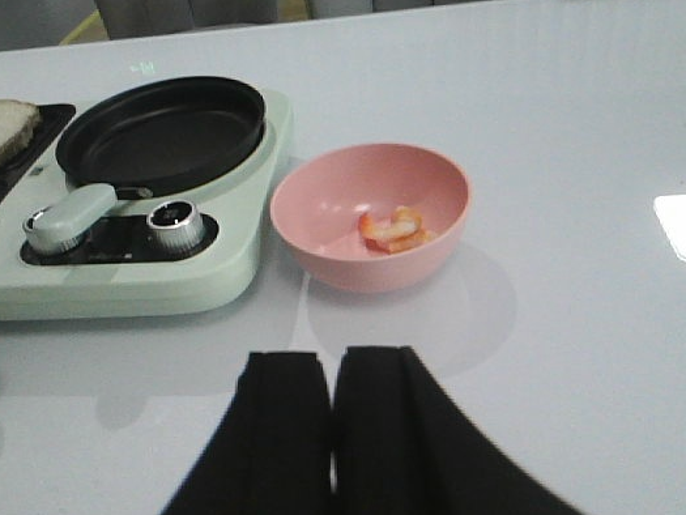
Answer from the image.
Checking: how far is the spot at <603, 403> from the spot at <136, 187>, in cm? Answer: Around 32.1 cm.
camera to the spot at <603, 403> distance pls
Measure in cm. Answer: Around 35.5 cm.
Determine whether the spot at <96, 422> is positioned farther from the camera than the spot at <136, 187>. True or false? Answer: False.
From where this photo was taken, how far away is the spot at <195, 472>, in cm? Answer: Around 8.0 cm.
How far back from the lens is the spot at <158, 251>, in cm? Answer: Around 40.3 cm.
Is it the case that the spot at <562, 81> is closer to the camera than the spot at <544, 0>? True or false? Answer: True.
How distant is the spot at <195, 472> from the spot at <544, 0>, in cm? Answer: Around 82.2 cm.
